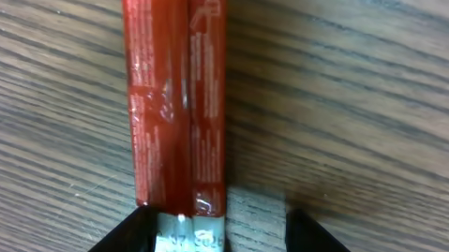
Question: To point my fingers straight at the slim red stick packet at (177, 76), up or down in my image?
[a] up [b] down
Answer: [a]

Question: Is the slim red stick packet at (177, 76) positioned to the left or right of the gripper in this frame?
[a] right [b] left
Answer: [b]

